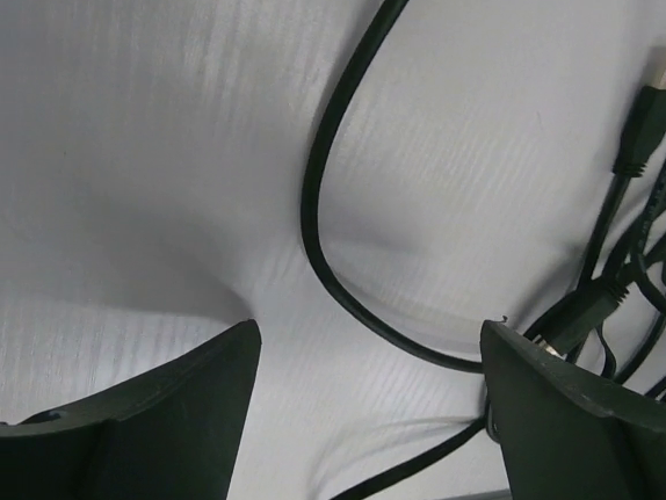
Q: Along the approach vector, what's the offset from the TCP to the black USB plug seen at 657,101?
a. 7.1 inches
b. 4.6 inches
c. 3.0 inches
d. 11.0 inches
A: c
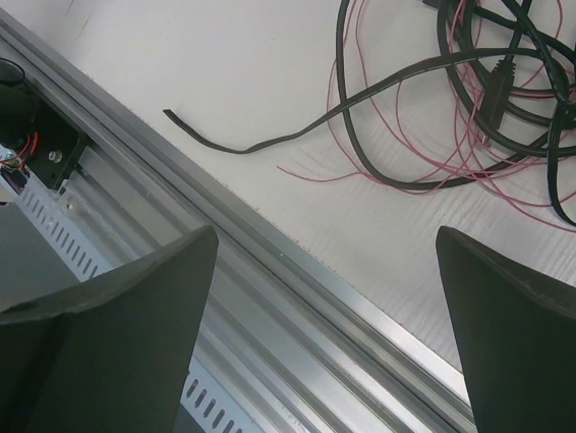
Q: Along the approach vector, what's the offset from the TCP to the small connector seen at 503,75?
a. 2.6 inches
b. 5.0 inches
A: b
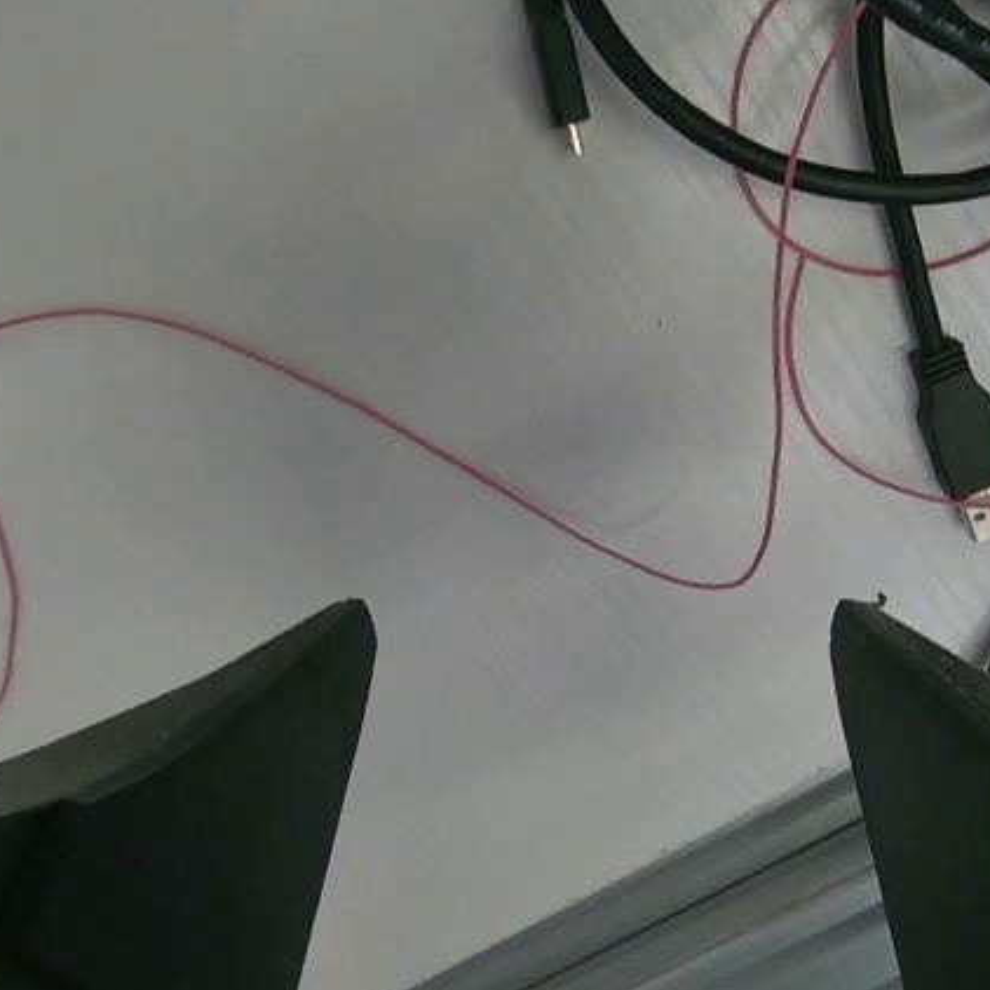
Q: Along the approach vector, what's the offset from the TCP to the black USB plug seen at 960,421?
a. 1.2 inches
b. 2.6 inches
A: b
